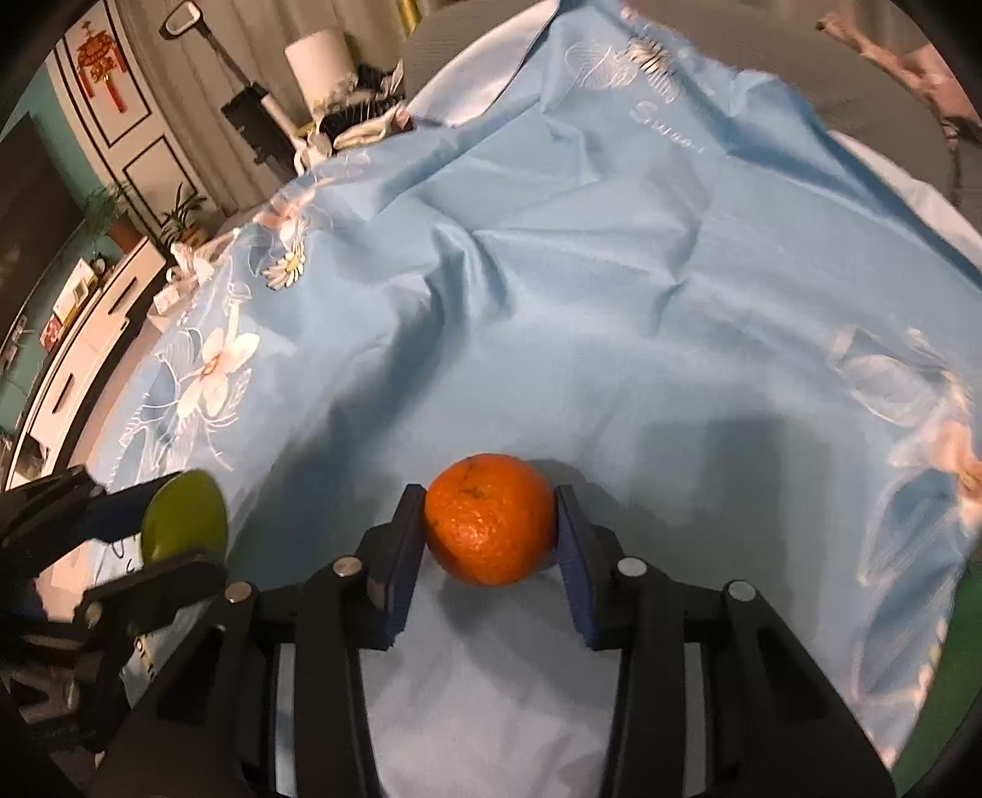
Given the orange fruit at <489, 511> and the blue flowered cloth at <636, 281>, the farther one from the lens is the blue flowered cloth.
The physical width of the orange fruit at <489, 511> comes out to thirty-seven millimetres.
